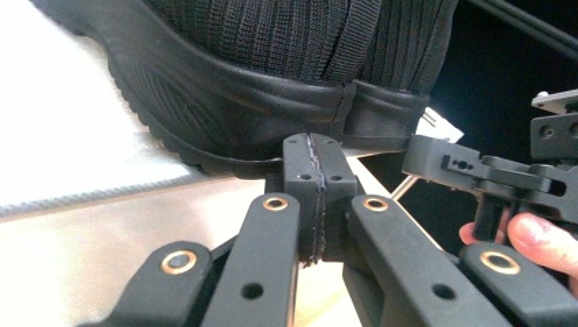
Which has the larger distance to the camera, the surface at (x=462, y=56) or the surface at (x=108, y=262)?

My answer is the surface at (x=462, y=56).

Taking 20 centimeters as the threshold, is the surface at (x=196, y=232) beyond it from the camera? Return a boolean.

true

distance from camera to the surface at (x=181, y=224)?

I'd estimate 31.9 centimeters.

